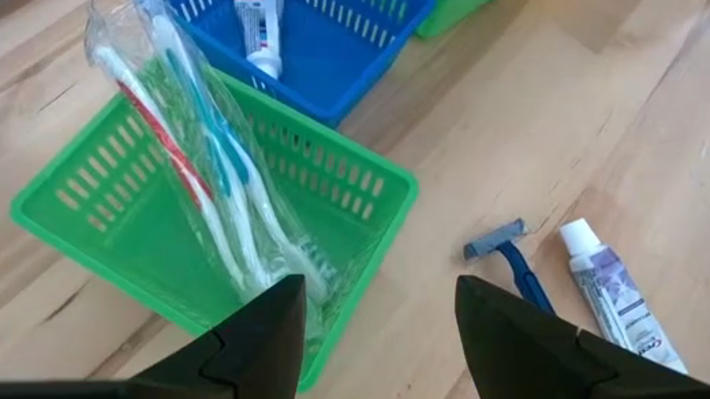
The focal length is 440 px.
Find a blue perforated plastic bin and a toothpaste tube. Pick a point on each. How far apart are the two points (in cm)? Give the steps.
Blue perforated plastic bin: pixel (357, 11), depth ~ 29.5 cm
Toothpaste tube: pixel (630, 325), depth ~ 24.3 cm
Gap in the image plane ~ 24.9 cm
Depth gap = 29.5 - 24.3 = 5.2 cm
Distance = sqrt(gap in the image plane**2 + depth gap**2) = sqrt(24.9**2 + 5.2**2) = 25.4 cm
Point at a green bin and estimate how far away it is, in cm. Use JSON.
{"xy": [98, 205], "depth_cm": 22.7}
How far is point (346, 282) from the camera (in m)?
0.218
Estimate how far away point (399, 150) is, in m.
0.285
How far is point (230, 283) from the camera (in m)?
0.234
